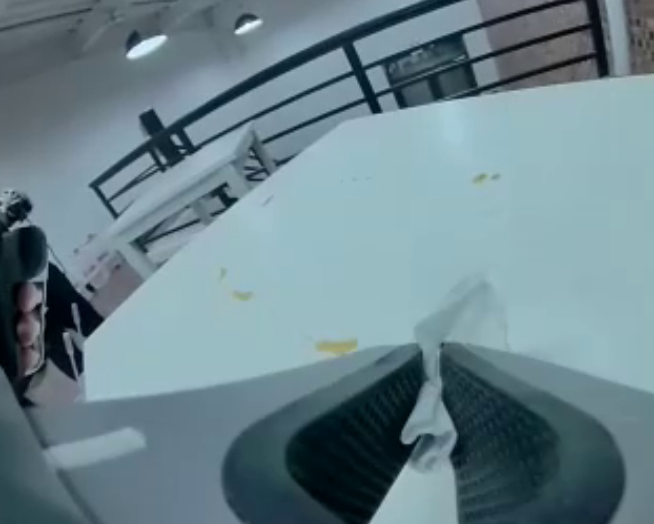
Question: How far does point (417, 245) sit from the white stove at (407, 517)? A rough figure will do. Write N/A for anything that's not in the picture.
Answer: N/A

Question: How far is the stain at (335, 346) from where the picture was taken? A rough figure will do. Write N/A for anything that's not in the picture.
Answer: Approx. 0.20 m.

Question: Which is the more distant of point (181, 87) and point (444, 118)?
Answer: Point (181, 87).

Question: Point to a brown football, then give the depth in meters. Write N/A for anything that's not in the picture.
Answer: N/A

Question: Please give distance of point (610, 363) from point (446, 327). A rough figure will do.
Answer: Approx. 0.07 m.

